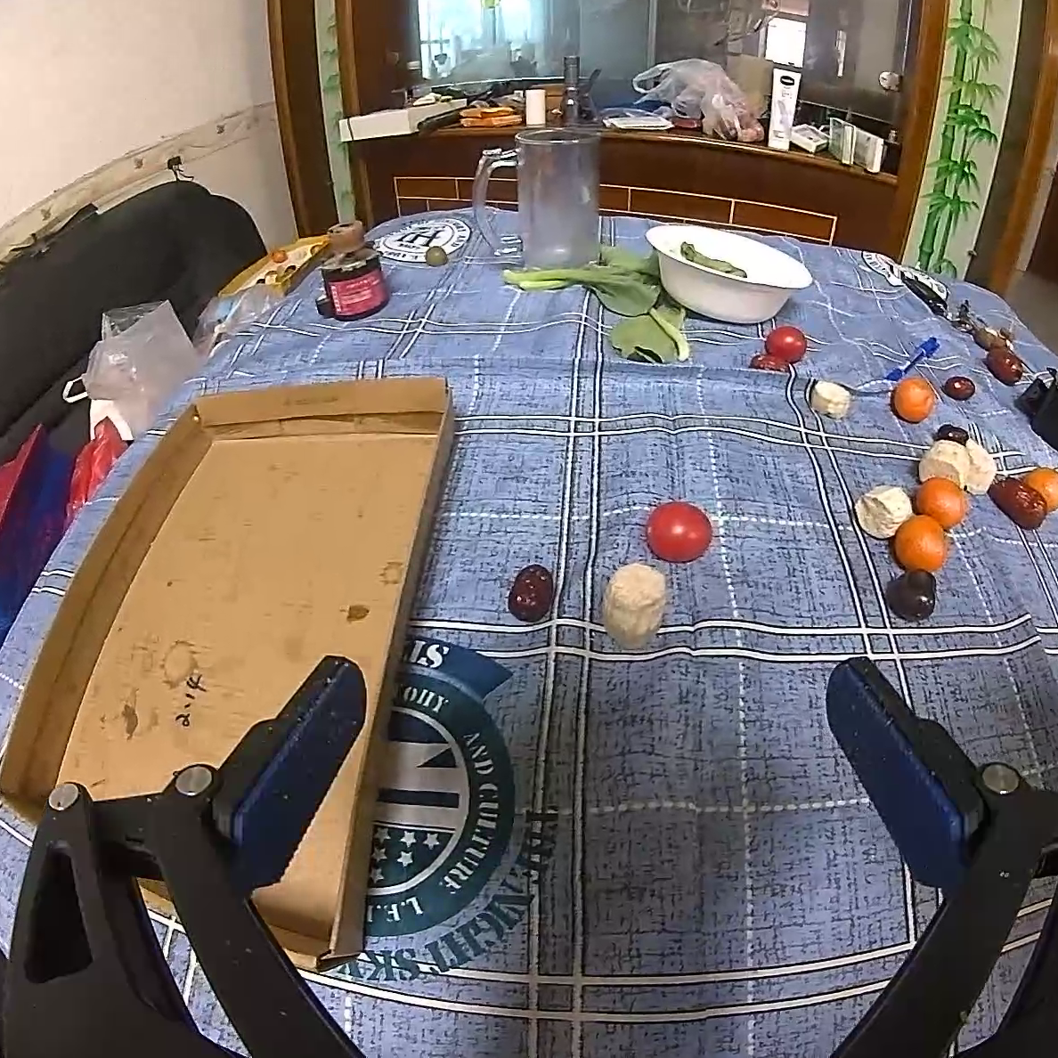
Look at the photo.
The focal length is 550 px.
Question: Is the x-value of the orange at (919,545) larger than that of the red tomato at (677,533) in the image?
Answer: yes

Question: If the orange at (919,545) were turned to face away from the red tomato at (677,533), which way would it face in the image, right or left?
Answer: right

